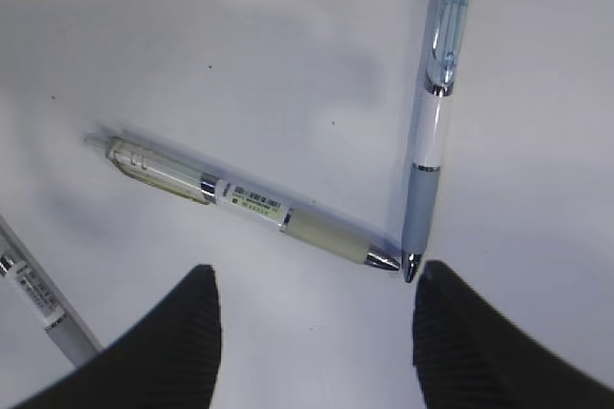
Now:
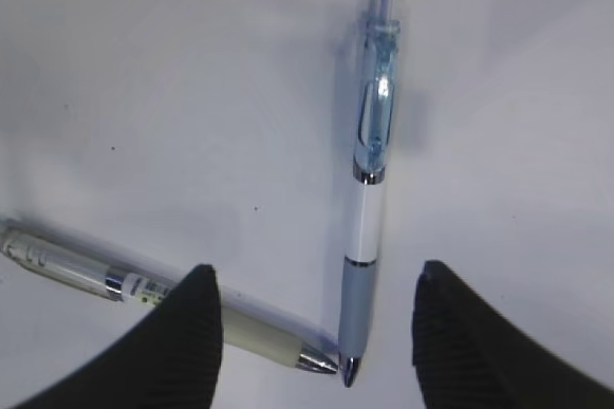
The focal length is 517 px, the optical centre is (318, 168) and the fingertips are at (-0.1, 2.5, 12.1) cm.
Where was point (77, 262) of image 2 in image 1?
[175, 168]
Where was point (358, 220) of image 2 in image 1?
[427, 129]
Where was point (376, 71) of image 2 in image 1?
out of view
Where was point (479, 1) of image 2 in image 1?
out of view
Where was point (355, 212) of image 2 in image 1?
[424, 123]
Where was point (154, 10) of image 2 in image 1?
out of view
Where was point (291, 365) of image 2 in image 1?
[360, 261]
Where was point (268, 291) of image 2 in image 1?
[339, 198]
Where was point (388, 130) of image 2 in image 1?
[459, 48]
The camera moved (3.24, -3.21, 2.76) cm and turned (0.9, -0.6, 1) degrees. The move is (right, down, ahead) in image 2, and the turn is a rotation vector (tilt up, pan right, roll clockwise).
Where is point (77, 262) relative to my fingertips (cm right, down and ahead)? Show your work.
In image 1: (175, 168)
Lens distortion: small
With the camera's turn undone = (175, 168) rotated by (-0.9, 0.6, -1) degrees = (181, 179)
Parallax in x = 181 − 77 = 104 px
Pixels from centre = 181 − 318 = -137 px
Depth = (focal length × move right − pixels from centre × move ahead) / parallax = (517 × 3.24 − (-137) × 2.76) / 104 = (1675.08 − (-378.12)) / 104 = 2053.2 / 104 = 19.7 cm
Right of the camera = (x − centre x) × depth / focal length = (77 − 318) × 19.7 / 517 = -9.2 cm
Down from the camera = (y − centre y) × depth / focal length = (262 − 168) × 19.7 / 517 = 3.6 cm
From the fingertips = (right, down, depth) − fingertips = (-9.2, 3.6, 19.7) − (-0.1, 2.5, 12.1) = (-9.1, 1.1, 7.6) cm
Would closing now pinch that exact spot? no
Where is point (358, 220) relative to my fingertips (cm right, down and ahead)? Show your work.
In image 1: (427, 129)
Lens distortion: small
With the camera's turn undone = (427, 129) rotated by (-0.9, 0.6, -1) degrees = (432, 135)
Parallax in y = 135 − 220 = -85 px
Pixels from centre = 135 − 168 = -33 px
Depth = (focal length × move down − pixels from centre × move ahead) / parallax = (517 × (-3.21) − (-33) × 2.76) / (-85) = (-1659.57 − (-91.08)) / (-85) = -1568.49 / (-85) = 18.5 cm
Right of the camera = (x − centre x) × depth / focal length = (358 − 318) × 18.5 / 517 = 1.4 cm
Down from the camera = (y − centre y) × depth / focal length = (220 − 168) × 18.5 / 517 = 1.9 cm
From the fingertips = (right, down, depth) − fingertips = (1.4, 1.9, 18.5) − (-0.1, 2.5, 12.1) = (1.5, -0.6, 6.4) cm
Would closing now pinch that exact spot? no
